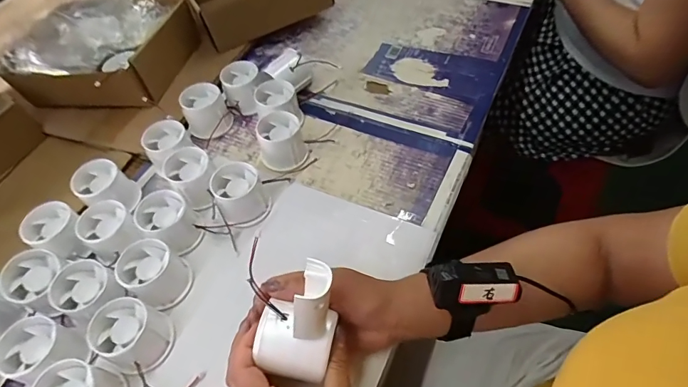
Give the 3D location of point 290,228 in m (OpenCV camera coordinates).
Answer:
(-0.059, 0.038, 0.455)

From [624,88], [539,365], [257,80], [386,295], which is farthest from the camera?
[624,88]

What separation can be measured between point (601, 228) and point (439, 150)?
19.8cm

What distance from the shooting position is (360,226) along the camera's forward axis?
453 mm

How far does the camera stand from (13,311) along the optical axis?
401mm

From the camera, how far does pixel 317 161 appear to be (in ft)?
1.686

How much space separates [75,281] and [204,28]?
15.70 inches

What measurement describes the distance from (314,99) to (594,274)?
1.304ft

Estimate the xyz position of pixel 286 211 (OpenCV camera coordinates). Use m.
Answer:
(-0.064, 0.020, 0.467)

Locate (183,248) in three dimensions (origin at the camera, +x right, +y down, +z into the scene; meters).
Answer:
(-0.173, 0.059, 0.450)

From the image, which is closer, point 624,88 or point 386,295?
point 386,295

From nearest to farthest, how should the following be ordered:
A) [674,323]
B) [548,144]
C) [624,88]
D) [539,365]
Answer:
[674,323] < [539,365] < [624,88] < [548,144]

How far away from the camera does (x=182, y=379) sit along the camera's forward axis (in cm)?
37.0

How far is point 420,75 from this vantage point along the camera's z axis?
0.602 m

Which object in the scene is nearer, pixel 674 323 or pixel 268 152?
pixel 674 323

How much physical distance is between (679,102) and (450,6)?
1.357ft

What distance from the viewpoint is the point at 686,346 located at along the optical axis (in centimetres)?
22.4

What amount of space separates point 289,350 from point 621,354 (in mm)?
224

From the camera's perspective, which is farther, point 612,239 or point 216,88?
point 216,88

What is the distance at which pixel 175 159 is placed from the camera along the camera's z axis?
0.478m

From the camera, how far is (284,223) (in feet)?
1.503

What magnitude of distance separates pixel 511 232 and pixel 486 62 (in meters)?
0.537

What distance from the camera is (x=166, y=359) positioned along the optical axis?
15.00 inches
